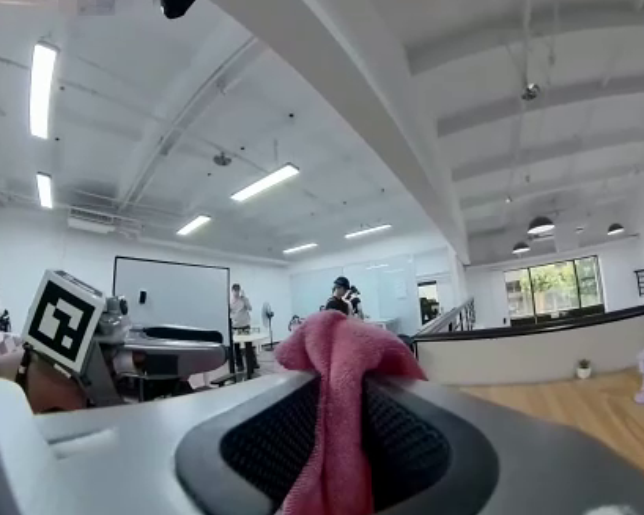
### Please give distance of the surface at column 372, row 273 from the surface at column 477, row 159. Use a full sentence.
From the surface at column 372, row 273 to the surface at column 477, row 159 it is 3.73 metres.

### Depth of the surface at column 314, row 218 from the viewer? Use a full sentence.
The estimated depth of the surface at column 314, row 218 from the camera is 6.61 metres.

### i need the depth for the surface at column 477, row 159
Use a full sentence.
From where the picture was taken, the surface at column 477, row 159 is about 3.82 metres away.

### i need the depth for the surface at column 427, row 194
Use a full sentence.
The distance between the lens and the surface at column 427, row 194 is 2.08 metres.

### From the camera, how far is the surface at column 463, row 155? Use a full sentence.
The camera depth at the surface at column 463, row 155 is 3.73 metres.

### Tell me the distance from the viewpoint to the surface at column 262, row 115. Use a full sentence.
The surface at column 262, row 115 is at a depth of 2.90 metres.

### Looking at this photo, what's the depth of the surface at column 372, row 273? Use a full sentence.
The camera is separated from the surface at column 372, row 273 by 6.26 metres.

